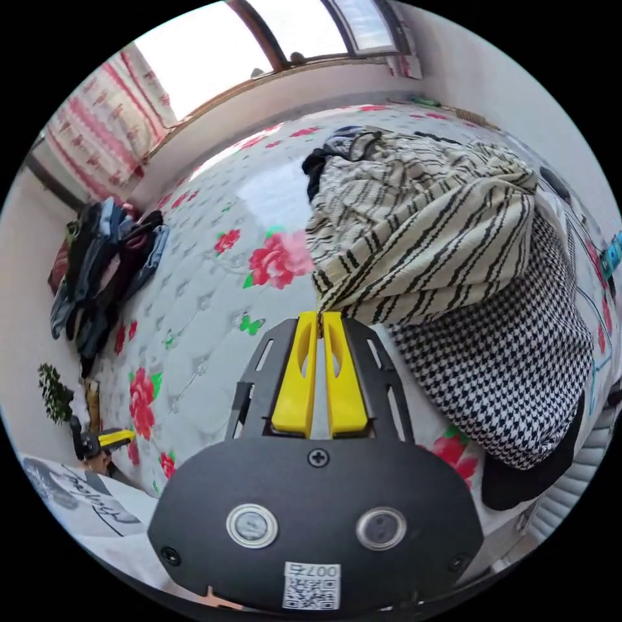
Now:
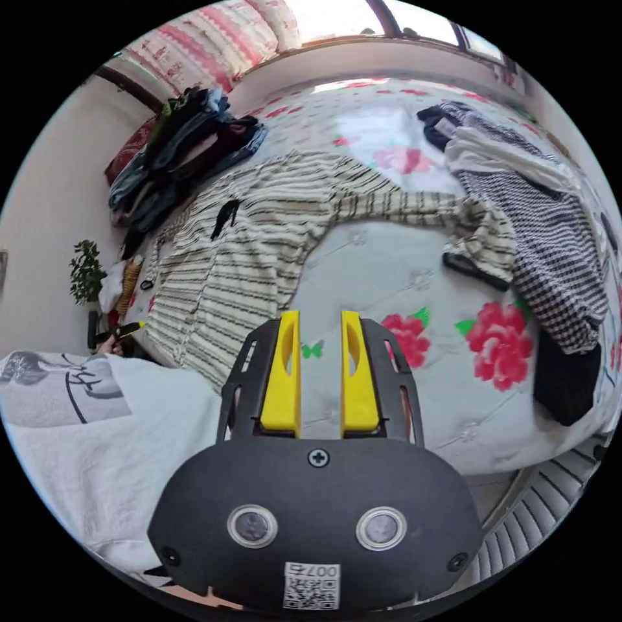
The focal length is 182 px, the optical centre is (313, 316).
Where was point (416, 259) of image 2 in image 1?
hidden
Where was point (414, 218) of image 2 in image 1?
hidden
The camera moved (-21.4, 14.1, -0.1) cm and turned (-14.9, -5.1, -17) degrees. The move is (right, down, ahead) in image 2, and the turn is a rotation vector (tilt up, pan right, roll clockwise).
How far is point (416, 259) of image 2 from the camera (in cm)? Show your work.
Match in image 1: hidden, so can't triangulate
Depth by eye ≈ 21.9 cm
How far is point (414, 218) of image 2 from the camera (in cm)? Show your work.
Match in image 1: hidden, so can't triangulate
Depth by eye ≈ 22.4 cm
